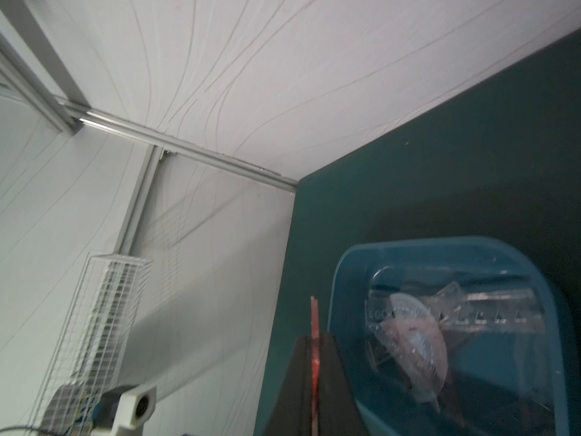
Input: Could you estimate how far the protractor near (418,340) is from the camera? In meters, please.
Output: 0.279 m
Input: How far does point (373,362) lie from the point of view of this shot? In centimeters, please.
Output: 33.2 cm
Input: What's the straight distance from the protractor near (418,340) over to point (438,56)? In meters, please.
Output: 0.322 m
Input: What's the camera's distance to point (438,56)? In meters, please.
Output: 0.290 m
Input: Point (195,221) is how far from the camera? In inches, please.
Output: 26.3 in
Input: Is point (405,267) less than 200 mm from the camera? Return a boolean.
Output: false
